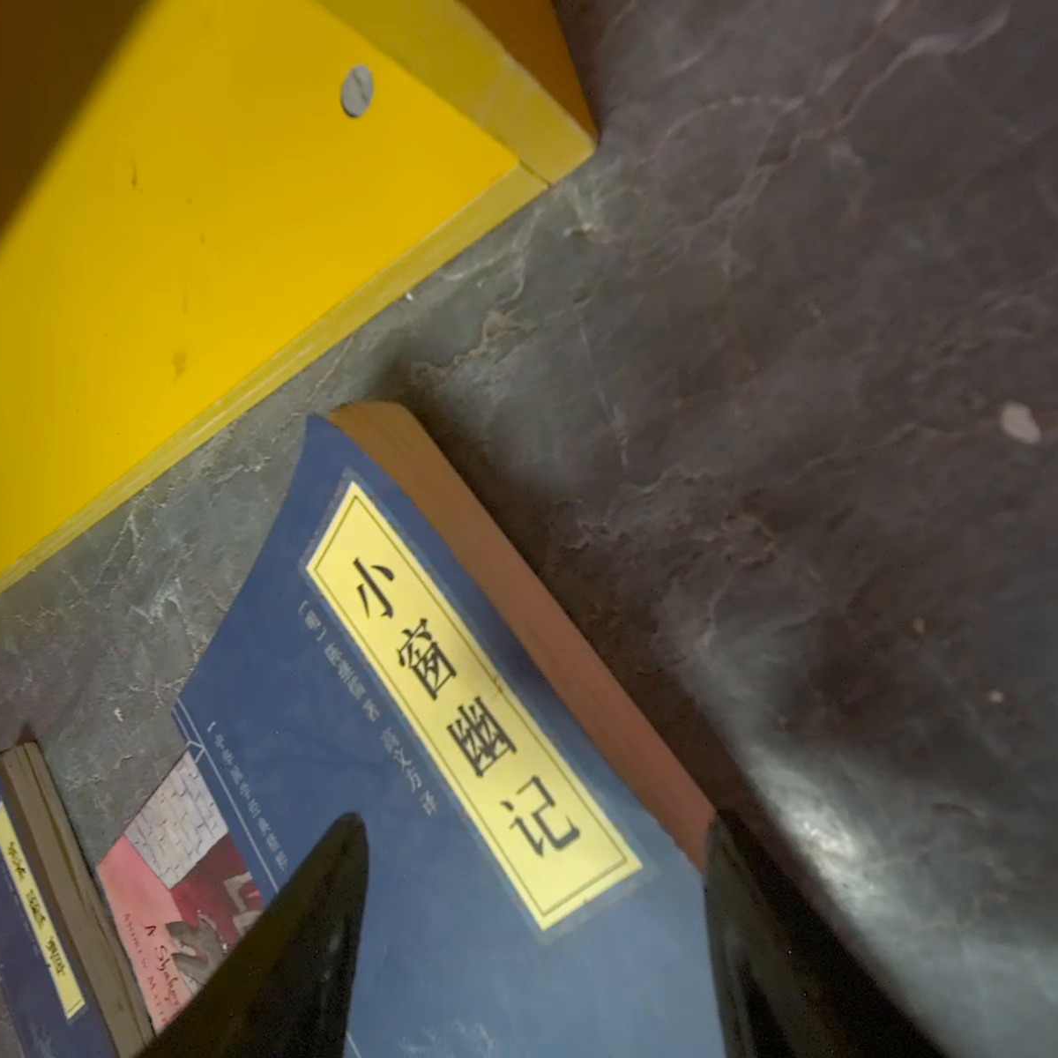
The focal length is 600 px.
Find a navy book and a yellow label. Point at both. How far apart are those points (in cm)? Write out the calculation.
Navy book: at (370, 699), depth ≈ 14.0 cm
Yellow label: at (564, 853), depth ≈ 11.6 cm
Gap across the image ≈ 4.9 cm
Depth gap = 14.0 − 11.6 = 2.4 cm
Straight-line distance = √(gap across the image² + depth gap²) = √(4.9² + 2.4²) = 5.5 cm
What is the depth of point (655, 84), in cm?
10.9
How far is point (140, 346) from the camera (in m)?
0.18
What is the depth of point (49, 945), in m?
0.26
